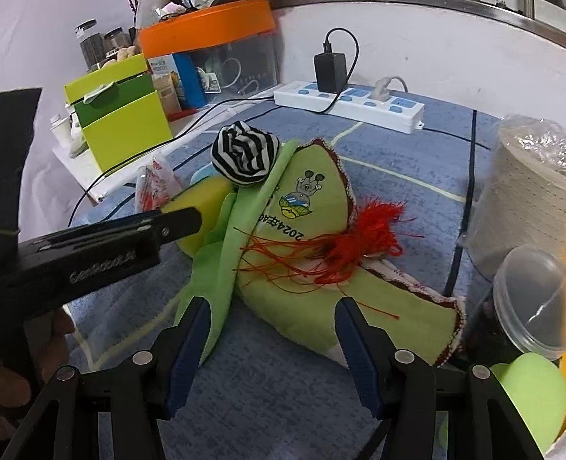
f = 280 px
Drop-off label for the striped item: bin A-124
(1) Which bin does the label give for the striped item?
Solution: Bin A-124
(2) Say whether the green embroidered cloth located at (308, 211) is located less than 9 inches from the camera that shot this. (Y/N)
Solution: Y.
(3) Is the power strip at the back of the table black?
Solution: No, it's mostly white.
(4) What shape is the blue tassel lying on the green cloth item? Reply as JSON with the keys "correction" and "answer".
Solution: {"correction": "The tassel is red, not blue.", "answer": "It is a bunch of loose, stringy strands."}
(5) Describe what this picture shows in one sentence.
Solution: A black gripper reaches over a blue surface holding a green cloth item with a cartoon animal on it, a red tassel, a black-and-white striped item, a white power strip and various containers.
